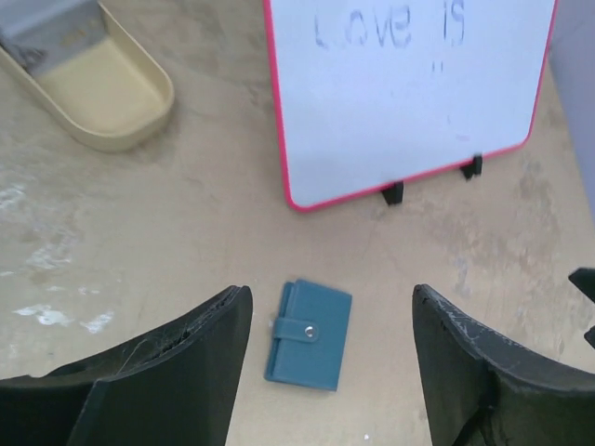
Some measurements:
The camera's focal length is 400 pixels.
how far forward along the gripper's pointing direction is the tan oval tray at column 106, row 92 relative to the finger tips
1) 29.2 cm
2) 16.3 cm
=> 1) 29.2 cm
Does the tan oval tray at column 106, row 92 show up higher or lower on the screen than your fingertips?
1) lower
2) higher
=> 2) higher
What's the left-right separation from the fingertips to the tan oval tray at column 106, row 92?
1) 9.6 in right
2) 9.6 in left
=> 2) 9.6 in left
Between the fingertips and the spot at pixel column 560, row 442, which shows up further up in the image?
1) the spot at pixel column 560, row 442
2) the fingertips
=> 2) the fingertips
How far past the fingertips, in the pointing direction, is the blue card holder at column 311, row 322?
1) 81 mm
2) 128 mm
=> 2) 128 mm
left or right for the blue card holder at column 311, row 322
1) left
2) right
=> 1) left
